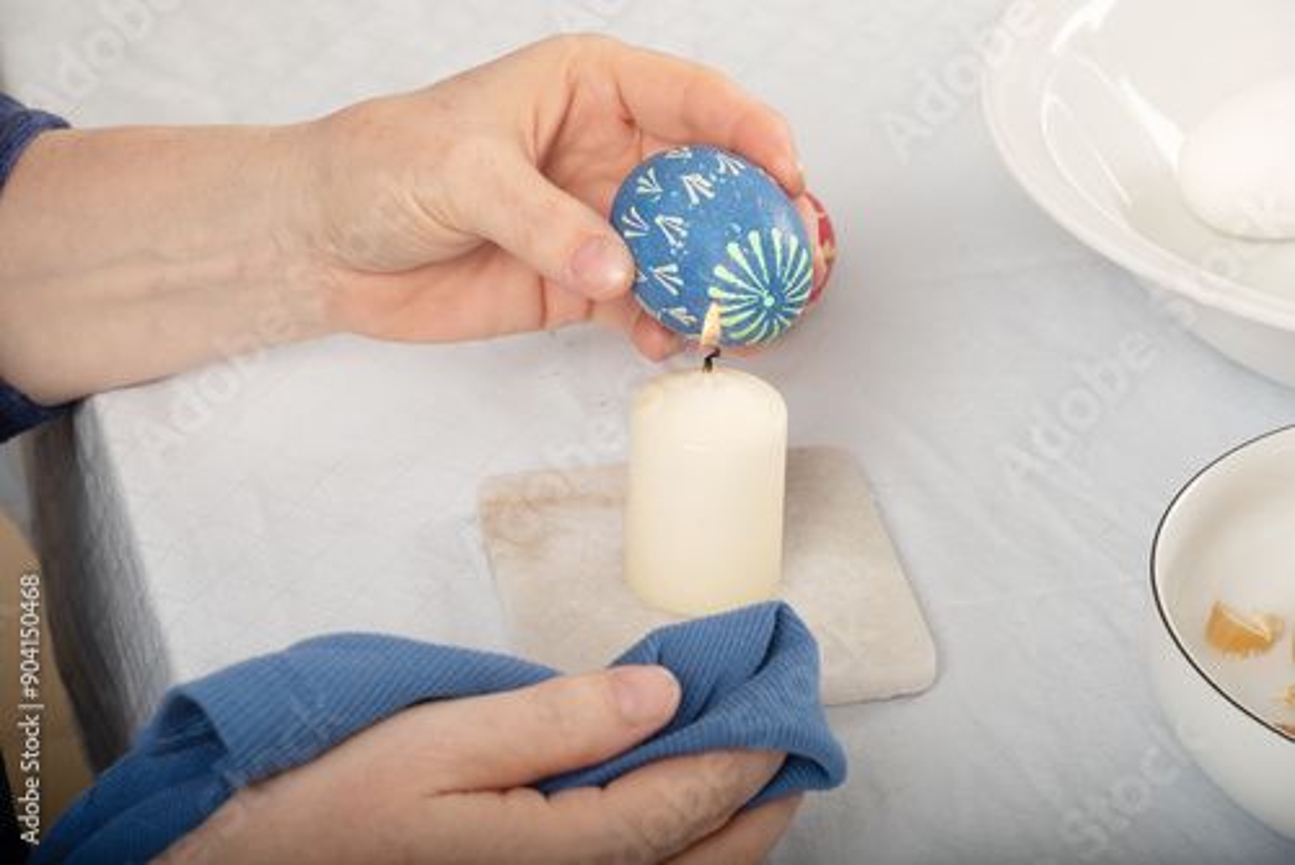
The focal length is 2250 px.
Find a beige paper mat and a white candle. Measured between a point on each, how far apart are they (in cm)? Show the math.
Beige paper mat: at (609, 620), depth ~ 55.6 cm
White candle: at (705, 490), depth ~ 54.0 cm
Difference across the image ~ 4.0 cm
Depth difference = 55.6 - 54.0 = 1.6 cm
Straight-line distance = sqrt(difference across the image**2 + depth difference**2) = sqrt(4.0**2 + 1.6**2) = 4.3 cm
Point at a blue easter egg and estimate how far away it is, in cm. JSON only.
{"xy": [713, 244], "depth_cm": 54.1}
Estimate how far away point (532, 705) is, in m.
0.48
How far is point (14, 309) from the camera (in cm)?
61.2
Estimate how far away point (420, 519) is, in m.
0.58
